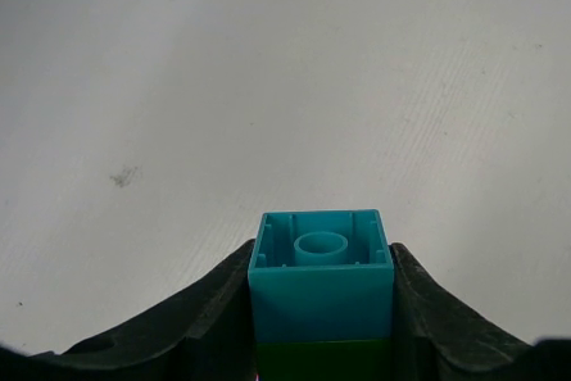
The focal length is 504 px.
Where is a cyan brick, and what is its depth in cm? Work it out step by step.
Location: (322, 285)
Edges: (248, 278), (392, 274)
Apparent size = √((392 − 248)² + (278 − 274)²) = 144 px
Real size ≈ 3.1 cm
Distance = focal length × real size ÷ apparent size = 504 × 3.1 ÷ 144 = 10.9 cm
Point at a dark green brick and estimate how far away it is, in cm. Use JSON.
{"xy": [322, 371], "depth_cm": 11.6}
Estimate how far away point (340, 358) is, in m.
0.115
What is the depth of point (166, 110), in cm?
35.9
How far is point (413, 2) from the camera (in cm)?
35.6
